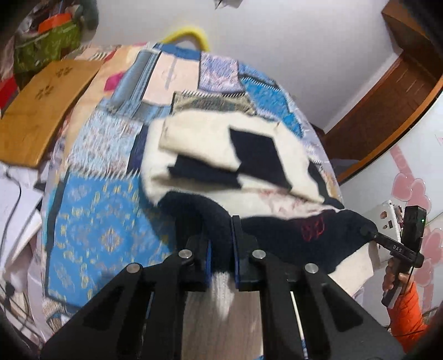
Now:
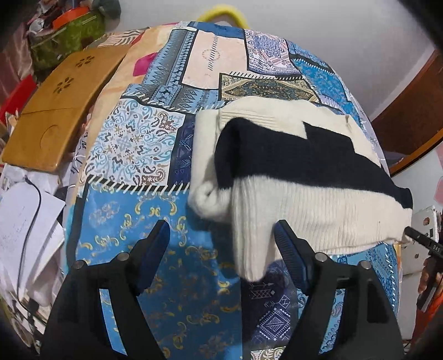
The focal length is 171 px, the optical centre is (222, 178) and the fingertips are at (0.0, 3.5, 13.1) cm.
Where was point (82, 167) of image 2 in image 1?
[65, 157]
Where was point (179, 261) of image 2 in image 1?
[132, 223]
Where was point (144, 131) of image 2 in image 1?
[112, 134]
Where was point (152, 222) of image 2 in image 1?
[115, 197]
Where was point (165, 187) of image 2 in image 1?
[125, 173]
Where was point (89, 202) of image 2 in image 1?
[68, 184]
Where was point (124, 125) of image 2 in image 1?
[98, 129]
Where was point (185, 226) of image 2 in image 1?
[137, 198]
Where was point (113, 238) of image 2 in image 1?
[85, 209]
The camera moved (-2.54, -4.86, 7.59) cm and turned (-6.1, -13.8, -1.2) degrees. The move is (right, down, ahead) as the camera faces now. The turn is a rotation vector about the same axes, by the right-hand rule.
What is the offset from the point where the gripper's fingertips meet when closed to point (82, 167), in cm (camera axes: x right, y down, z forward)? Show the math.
Match in image 1: (65, 157)
Lens distortion: too large to triangulate
Estimated depth ≈ 17.3 cm
Right of the camera ≈ -19.0 cm
Down from the camera ≈ -1.6 cm
From the fingertips = (right, down, depth) − fingertips = (-19.0, -1.6, 17.3) − (0.0, 3.5, 13.1) = (-19.0, -5.1, 4.2) cm
If I closed now, would that point be between the fingertips? no
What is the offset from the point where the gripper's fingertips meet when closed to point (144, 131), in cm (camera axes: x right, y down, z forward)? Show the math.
Match in image 1: (112, 134)
Lens distortion: too large to triangulate
Estimated depth ≈ 22.9 cm
Right of the camera ≈ -11.6 cm
Down from the camera ≈ -7.0 cm
From the fingertips = (right, down, depth) − fingertips = (-11.6, -7.0, 22.9) − (0.0, 3.5, 13.1) = (-11.6, -10.5, 9.8) cm
If I closed now, would that point be between the fingertips? no
